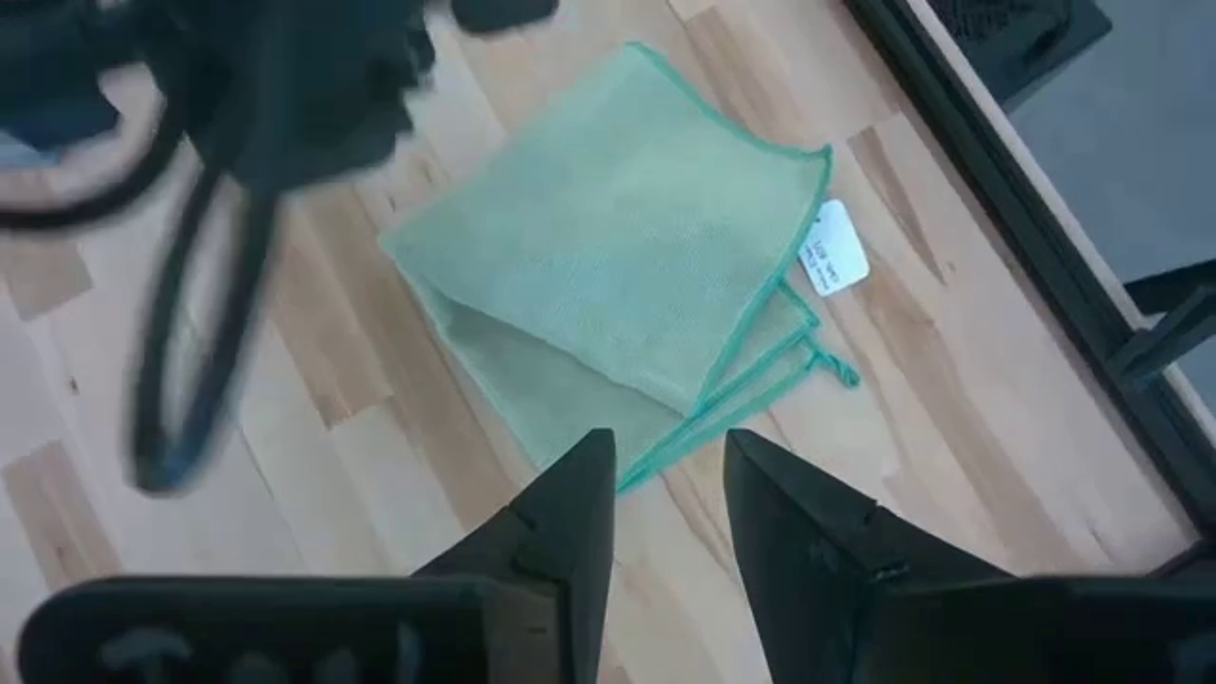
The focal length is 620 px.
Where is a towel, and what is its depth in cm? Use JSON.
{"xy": [593, 265], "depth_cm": 36.0}
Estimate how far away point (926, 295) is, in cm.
36.0
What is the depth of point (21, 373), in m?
0.36
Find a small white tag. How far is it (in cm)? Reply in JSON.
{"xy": [833, 263], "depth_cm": 36.2}
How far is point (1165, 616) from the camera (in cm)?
3.5
